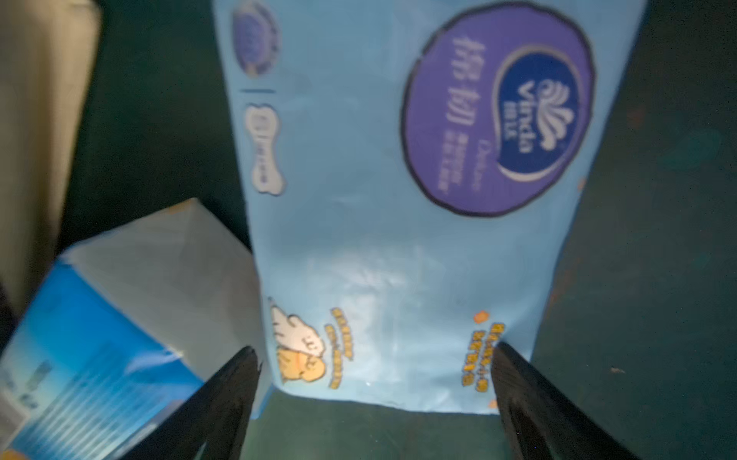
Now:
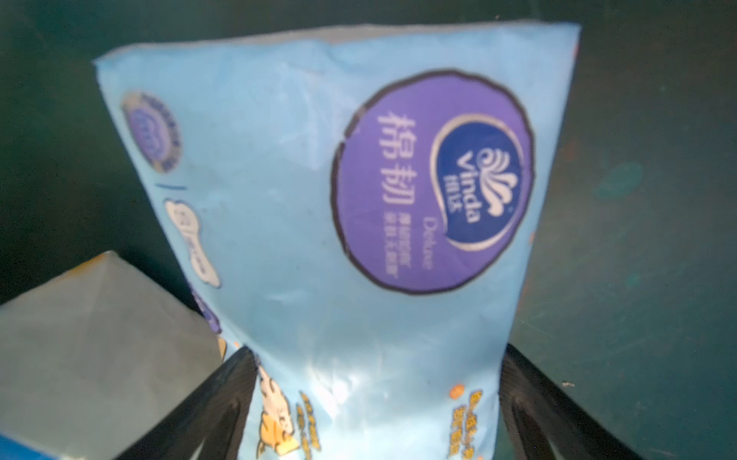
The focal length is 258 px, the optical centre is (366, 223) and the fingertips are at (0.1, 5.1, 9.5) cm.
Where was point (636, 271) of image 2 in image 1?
[705, 251]
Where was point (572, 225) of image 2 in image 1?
[633, 199]
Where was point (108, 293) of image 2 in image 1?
[195, 229]
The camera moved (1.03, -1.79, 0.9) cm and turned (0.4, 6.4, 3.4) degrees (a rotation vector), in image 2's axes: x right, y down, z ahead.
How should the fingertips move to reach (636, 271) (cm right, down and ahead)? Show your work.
Match in image 1: (705, 251)
Lens distortion: small
Corrected for the turn = (705, 251) rotated by (-0.4, -6.4, -3.4) degrees = (637, 232)
Shift in y = 232 − 271 = -39 px
Pixels from centre = 232 − 223 = 9 px
Depth = (focal length × move down − pixels from centre × move ahead) / shift = (258 × (-1.79) − 9 × 0.9) / (-39) = (-461.82 − 8.1) / (-39) = -469.92 / (-39) = 12.0 cm
Right of the camera ≈ 12.6 cm
Down from the camera ≈ 2.1 cm
From the fingertips = (right, down, depth) − fingertips = (12.6, 2.1, 12.0) − (0.1, 5.1, 9.5) = (12.5, -3.0, 2.5) cm
Would the fingertips close on that exact spot? no
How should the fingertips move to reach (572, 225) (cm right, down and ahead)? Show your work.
Match in image 1: (633, 199)
Lens distortion: small
Corrected for the turn = (633, 199) rotated by (-0.4, -6.4, -3.4) degrees = (578, 190)
Shift in y = 190 − 225 = -35 px
Pixels from centre = 190 − 223 = -33 px
Depth = (focal length × move down − pixels from centre × move ahead) / shift = (258 × (-1.79) − (-33) × 0.9) / (-35) = (-461.82 − (-29.7)) / (-35) = -432.12 / (-35) = 12.3 cm
Right of the camera = (x − centre x) × depth / focal length = (572 − 366) × 12.3 / 258 = 9.8 cm
Down from the camera = (y − centre y) × depth / focal length = (225 − 223) × 12.3 / 258 = 0.1 cm
From the fingertips = (right, down, depth) − fingertips = (9.8, 0.1, 12.3) − (0.1, 5.1, 9.5) = (9.7, -5.0, 2.8) cm
Would the fingertips close on that exact spot? no
